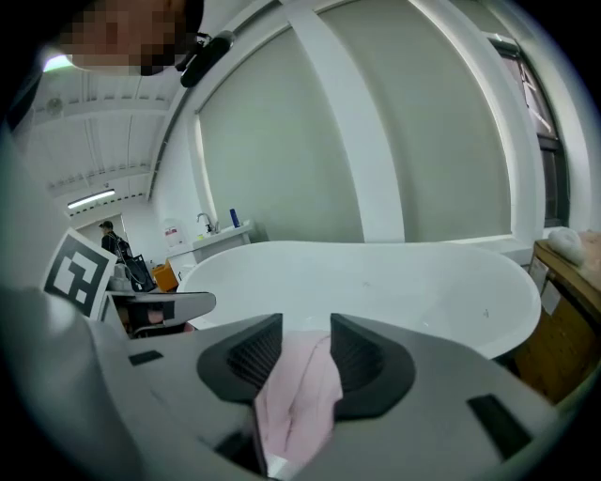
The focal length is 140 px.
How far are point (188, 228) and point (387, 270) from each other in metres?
2.453

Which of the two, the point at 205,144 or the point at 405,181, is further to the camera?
the point at 205,144

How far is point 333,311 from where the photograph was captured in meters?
0.751

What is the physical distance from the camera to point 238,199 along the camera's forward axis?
1.306m

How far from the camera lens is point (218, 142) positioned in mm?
1212

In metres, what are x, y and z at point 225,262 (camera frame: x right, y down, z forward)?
(-0.435, 0.106, 0.745)

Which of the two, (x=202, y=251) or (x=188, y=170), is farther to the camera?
(x=188, y=170)

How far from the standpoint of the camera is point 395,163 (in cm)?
64.3

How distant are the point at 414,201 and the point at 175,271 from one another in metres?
2.072

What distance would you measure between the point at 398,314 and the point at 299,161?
43.73 inches

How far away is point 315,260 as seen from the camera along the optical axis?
80.6 cm

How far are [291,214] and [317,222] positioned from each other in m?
0.221

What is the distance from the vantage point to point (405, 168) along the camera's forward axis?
628 mm

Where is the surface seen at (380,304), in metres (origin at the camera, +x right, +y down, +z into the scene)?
(0.406, 0.317, 0.651)

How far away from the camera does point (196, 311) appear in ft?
0.455

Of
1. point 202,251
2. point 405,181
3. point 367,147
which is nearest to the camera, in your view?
point 367,147

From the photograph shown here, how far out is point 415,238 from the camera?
2.351 feet

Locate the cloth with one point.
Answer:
[299, 395]
